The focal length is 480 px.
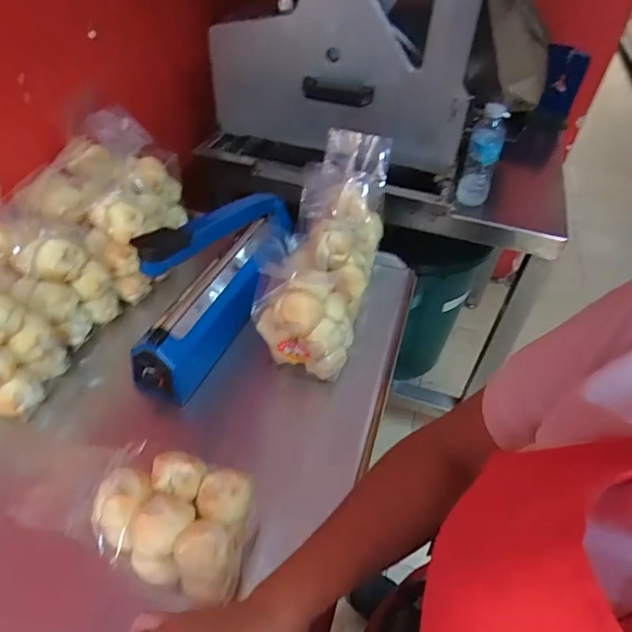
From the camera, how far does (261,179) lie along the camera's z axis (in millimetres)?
967

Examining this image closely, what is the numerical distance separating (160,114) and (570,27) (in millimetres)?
853

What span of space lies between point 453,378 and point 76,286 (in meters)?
1.526

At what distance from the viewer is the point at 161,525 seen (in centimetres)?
41.7

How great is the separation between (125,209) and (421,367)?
1.077 meters

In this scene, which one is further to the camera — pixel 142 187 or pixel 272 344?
pixel 142 187

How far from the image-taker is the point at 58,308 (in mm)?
599

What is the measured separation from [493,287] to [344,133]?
1332 mm

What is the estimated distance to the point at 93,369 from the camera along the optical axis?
658mm

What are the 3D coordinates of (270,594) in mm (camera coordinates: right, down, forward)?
(-35, 213, 366)

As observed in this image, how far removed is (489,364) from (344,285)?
626mm

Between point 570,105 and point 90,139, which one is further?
point 570,105

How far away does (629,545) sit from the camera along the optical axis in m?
0.189

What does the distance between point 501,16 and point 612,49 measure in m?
0.656

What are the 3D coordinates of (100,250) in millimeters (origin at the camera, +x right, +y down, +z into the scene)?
(-292, -88, 648)

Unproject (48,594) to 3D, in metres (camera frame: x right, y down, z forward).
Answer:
(-0.307, 0.320, 0.551)

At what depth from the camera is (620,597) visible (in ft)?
0.609

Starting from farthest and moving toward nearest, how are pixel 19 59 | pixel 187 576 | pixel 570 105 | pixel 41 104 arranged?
1. pixel 570 105
2. pixel 41 104
3. pixel 19 59
4. pixel 187 576

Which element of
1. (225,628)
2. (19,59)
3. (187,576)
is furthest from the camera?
(19,59)

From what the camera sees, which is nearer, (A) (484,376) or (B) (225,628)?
(B) (225,628)

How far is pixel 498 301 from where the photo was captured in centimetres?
182.4

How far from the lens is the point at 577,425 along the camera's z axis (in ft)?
0.769

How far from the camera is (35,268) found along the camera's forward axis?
0.570m
